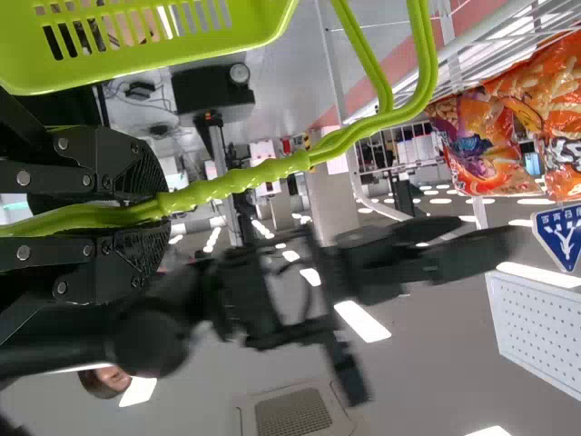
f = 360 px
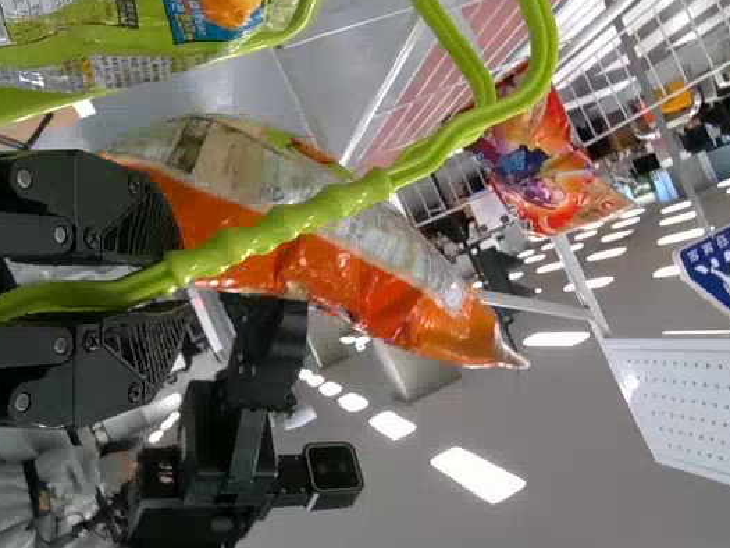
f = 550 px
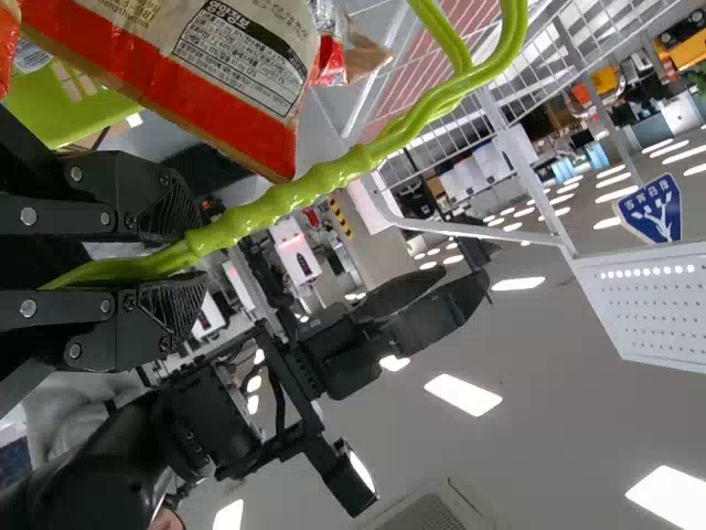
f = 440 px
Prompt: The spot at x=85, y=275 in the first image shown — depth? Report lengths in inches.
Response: ~5.5 in

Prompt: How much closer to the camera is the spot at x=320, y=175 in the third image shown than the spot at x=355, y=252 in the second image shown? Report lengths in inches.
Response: 1.6 in

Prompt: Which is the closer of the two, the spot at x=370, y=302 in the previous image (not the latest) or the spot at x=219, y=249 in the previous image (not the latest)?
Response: the spot at x=219, y=249 in the previous image (not the latest)

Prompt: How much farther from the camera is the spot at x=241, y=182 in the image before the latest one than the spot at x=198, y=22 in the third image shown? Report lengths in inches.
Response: 1.0 in

